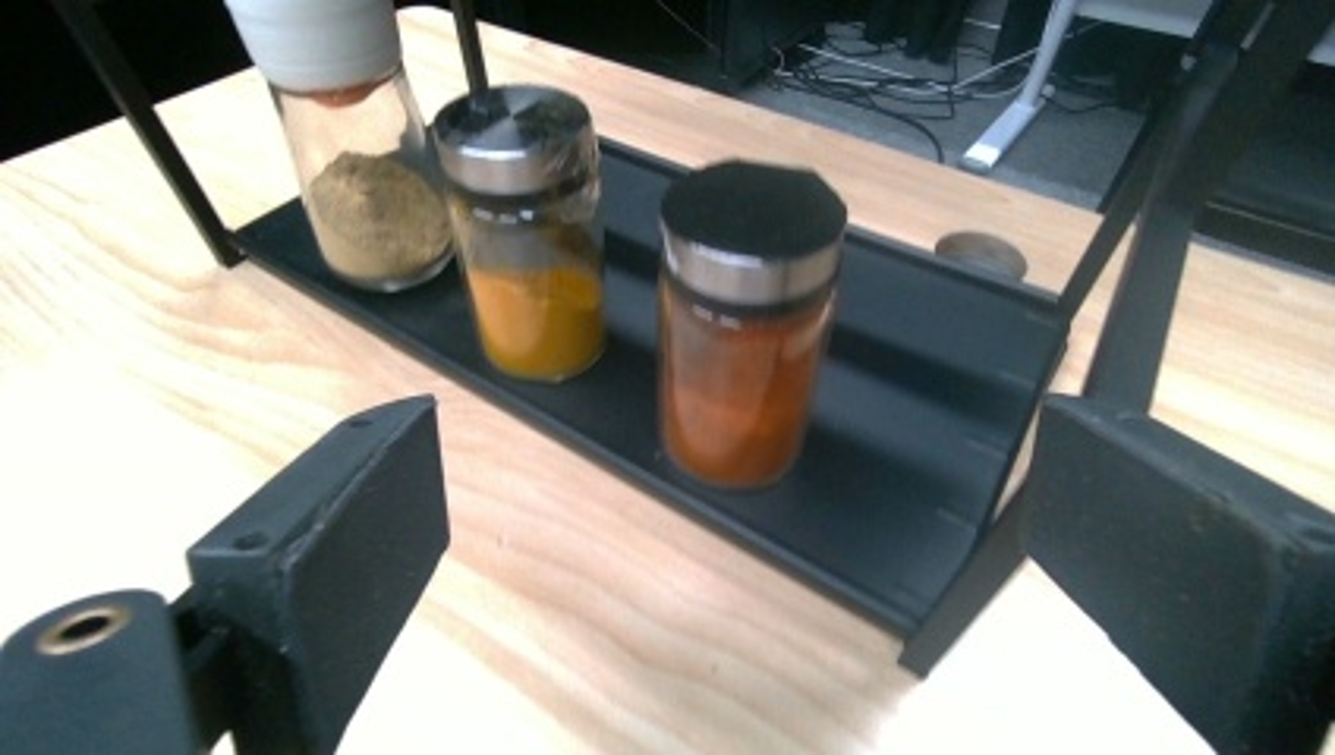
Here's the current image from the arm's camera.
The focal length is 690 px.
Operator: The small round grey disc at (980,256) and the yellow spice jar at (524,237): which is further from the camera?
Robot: The small round grey disc.
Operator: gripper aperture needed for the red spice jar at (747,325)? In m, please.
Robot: 0.052m.
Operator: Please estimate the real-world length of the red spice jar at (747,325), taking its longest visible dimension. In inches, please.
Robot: 4.4in.
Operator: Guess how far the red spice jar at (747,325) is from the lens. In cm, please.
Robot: 19.7cm.
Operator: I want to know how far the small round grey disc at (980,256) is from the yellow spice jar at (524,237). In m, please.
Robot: 0.259m.
